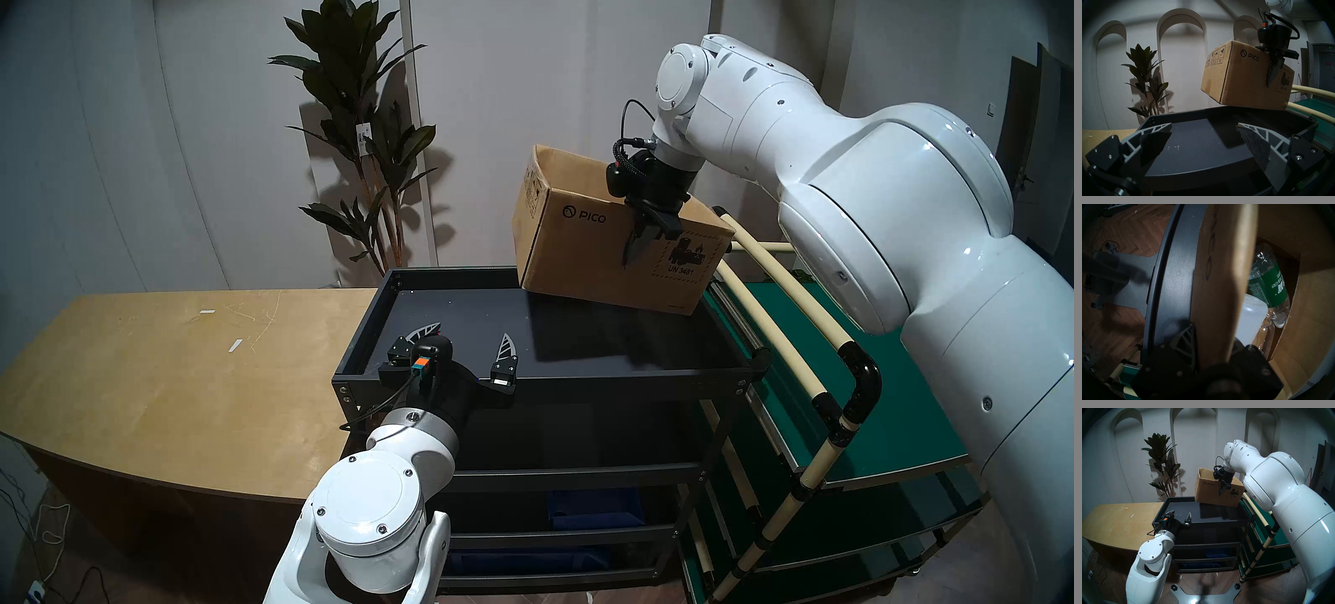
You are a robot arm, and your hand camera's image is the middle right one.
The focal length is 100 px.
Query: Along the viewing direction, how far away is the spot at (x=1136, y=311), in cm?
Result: Its depth is about 97.5 cm.
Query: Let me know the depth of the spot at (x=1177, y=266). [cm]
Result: About 29.1 cm from the camera.
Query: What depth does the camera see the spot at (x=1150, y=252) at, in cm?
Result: About 100.1 cm.
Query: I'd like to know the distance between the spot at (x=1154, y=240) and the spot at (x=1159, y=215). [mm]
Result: Somewhere around 388 mm.
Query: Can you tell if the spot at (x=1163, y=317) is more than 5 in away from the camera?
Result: Yep.
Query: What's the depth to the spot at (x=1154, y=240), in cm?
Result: 100.4 cm.
